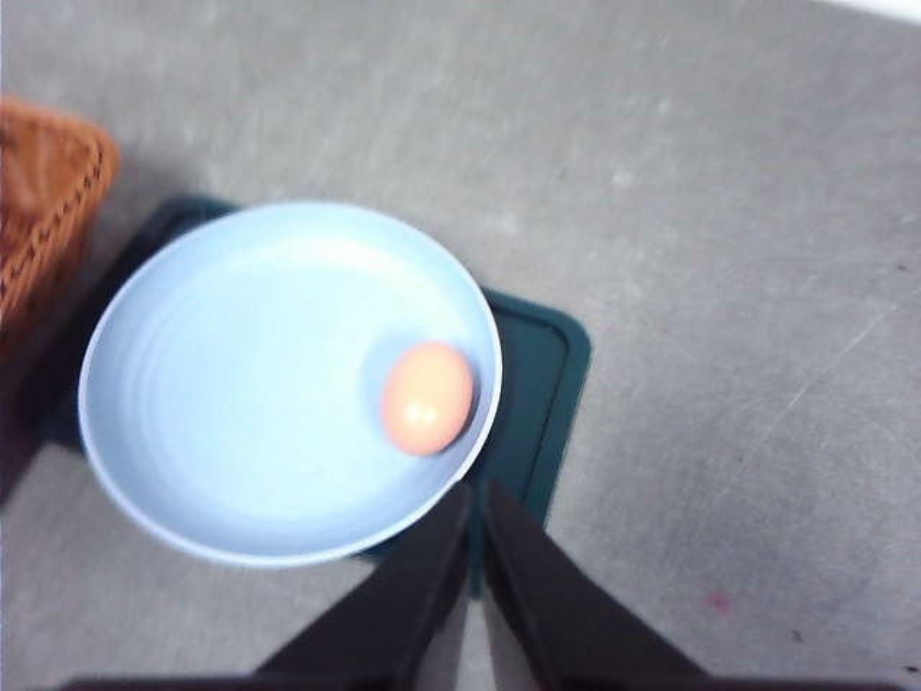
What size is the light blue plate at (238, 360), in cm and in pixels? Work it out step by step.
Real size ≈ 19.7 cm
Edges: (79, 384), (500, 384)
Apparent size = 500 - 79 = 421 px
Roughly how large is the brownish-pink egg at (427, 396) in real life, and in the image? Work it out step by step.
Real size ≈ 5.4 cm
Edges: (427, 341), (427, 454)
Apparent size = 454 - 341 = 113 px
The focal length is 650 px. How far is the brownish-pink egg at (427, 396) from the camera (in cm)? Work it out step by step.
Depth = focal length * real size / apparent size = 650 * 5.4 / 113 = 31.1 cm
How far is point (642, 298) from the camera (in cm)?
39.6
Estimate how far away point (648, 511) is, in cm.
32.8
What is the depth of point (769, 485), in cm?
34.1
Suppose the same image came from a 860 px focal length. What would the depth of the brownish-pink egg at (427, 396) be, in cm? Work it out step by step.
Depth = focal length * real size / apparent size = 860 * 5.4 / 113 = 41.1 cm
